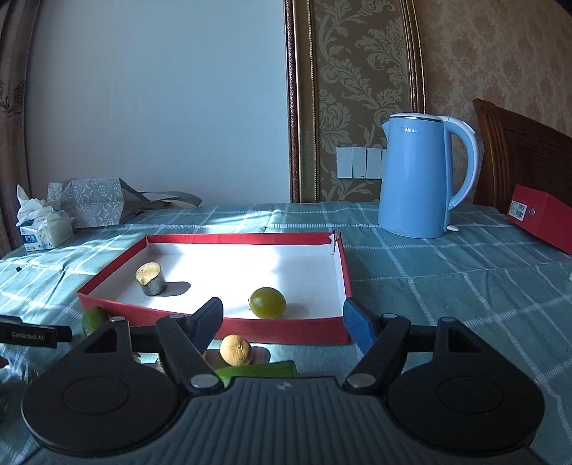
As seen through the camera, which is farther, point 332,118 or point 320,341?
point 332,118

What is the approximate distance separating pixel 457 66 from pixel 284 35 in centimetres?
60.4

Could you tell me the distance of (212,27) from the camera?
0.635m

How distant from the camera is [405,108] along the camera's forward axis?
0.669 meters

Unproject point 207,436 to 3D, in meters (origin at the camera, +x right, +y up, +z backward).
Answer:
(-0.014, -0.037, -0.038)

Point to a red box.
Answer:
[543, 222]

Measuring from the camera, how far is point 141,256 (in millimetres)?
395

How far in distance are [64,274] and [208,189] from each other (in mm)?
536

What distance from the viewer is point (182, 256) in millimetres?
405

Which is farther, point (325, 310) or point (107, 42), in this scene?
point (107, 42)

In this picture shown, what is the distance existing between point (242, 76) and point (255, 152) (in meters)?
0.245

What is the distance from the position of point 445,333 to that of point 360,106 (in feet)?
2.443

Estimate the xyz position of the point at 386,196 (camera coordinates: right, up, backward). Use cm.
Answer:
(20.5, 8.3, -50.3)

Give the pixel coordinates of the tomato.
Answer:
[267, 302]

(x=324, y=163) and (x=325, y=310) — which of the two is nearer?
(x=325, y=310)

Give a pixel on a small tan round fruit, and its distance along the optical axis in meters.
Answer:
(235, 351), 0.206 meters

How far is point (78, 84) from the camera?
0.707m

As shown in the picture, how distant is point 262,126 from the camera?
738 millimetres

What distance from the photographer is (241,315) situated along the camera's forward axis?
27.9cm

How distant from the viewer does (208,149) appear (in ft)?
2.556
